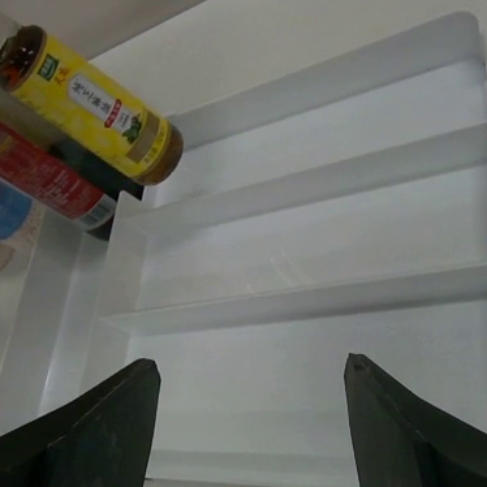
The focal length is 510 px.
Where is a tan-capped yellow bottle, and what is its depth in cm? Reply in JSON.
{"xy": [38, 69], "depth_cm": 25.9}
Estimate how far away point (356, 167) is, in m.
0.304
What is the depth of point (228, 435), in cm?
30.7
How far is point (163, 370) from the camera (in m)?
0.352
